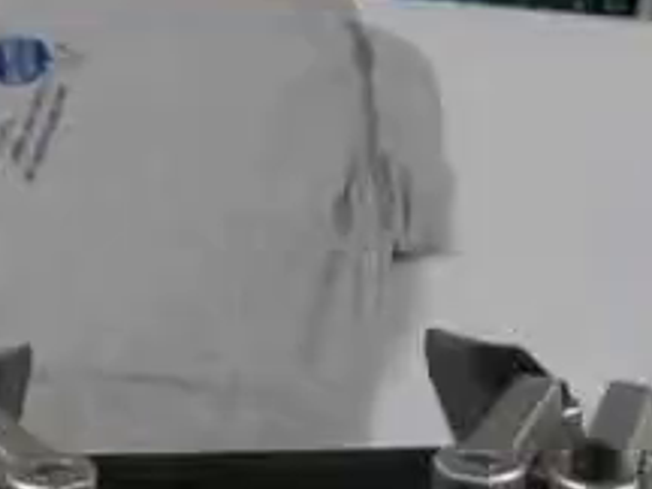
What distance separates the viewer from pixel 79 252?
0.379 meters

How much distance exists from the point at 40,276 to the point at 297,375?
0.103 metres

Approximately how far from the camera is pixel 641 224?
1.504 feet

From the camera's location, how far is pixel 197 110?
486 millimetres

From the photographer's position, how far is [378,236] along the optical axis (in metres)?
0.414

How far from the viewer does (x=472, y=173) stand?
47.6 cm

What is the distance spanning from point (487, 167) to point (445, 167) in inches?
0.86

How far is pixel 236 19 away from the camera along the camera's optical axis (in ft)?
1.926

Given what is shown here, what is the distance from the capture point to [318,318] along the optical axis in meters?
0.367

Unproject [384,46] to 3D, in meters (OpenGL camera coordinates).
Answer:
(0.033, 0.114, -0.578)

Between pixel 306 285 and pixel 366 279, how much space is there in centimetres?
2.4

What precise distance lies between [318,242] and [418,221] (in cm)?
4.9

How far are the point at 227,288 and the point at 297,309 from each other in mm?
27

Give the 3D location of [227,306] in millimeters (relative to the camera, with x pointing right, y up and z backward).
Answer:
(-37, -22, -366)

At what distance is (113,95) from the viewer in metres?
0.486

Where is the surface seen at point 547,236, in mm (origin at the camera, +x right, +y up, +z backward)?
(93, 4, -440)

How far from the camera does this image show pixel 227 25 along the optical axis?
1.892 ft
